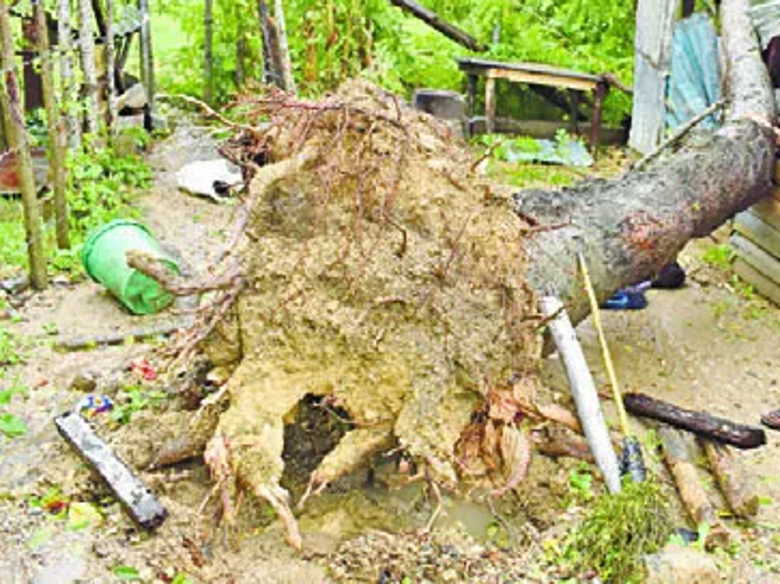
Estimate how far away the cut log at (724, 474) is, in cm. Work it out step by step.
Endpoints: (711, 440), (749, 519)
True span ≈ 42.3 cm
Span in the image = √((749 − 711)² + (519 − 440)²) = 88 px
Focal length ≈ 900 px
Depth = focal length × true span / span in the image = 900 × 42.3 / 88 = 432.6 cm
